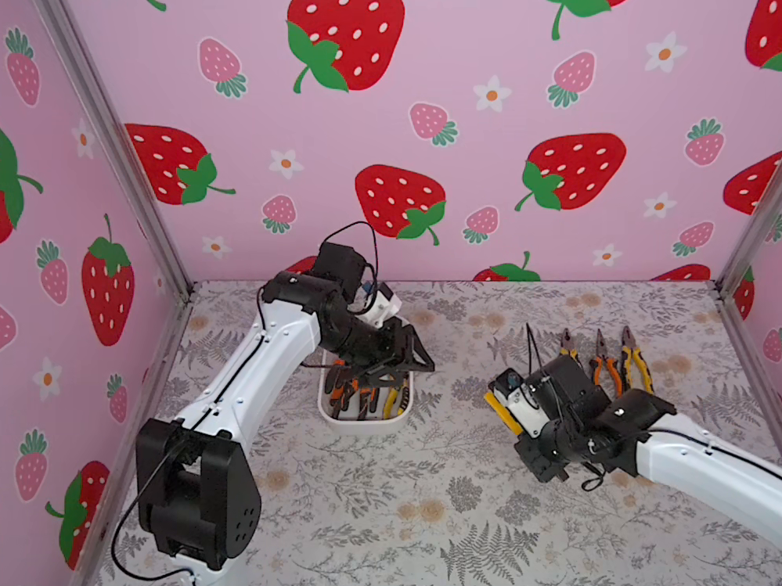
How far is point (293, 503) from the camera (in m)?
0.93
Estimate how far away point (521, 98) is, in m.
0.96
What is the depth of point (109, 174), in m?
1.01
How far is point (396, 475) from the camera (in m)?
0.96
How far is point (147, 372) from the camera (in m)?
1.13
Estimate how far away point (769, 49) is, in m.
0.89
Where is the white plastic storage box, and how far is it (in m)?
(338, 426), 0.972 m
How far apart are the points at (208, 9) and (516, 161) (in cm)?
55.1
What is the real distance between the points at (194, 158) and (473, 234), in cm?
54.8
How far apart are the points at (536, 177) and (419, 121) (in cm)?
24.6
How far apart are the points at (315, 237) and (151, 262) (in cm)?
34.1
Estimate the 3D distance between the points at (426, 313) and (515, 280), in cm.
22.1
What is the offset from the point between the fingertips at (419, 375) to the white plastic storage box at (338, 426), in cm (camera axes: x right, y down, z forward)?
-14.0, 9.5, 13.0
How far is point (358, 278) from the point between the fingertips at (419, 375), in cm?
18.2
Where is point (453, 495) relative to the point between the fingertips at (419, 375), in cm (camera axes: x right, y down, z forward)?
5.4, 20.3, 9.2
